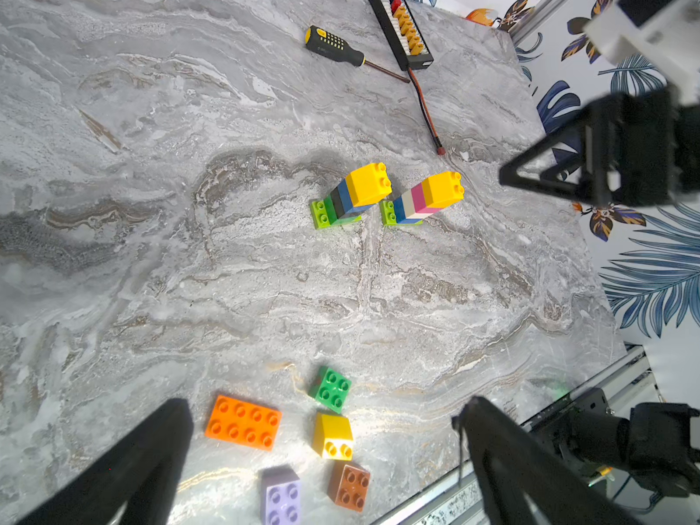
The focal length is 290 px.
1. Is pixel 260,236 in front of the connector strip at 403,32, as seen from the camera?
Yes
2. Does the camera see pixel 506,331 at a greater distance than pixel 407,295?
Yes
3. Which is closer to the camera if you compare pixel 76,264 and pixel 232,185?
Pixel 76,264
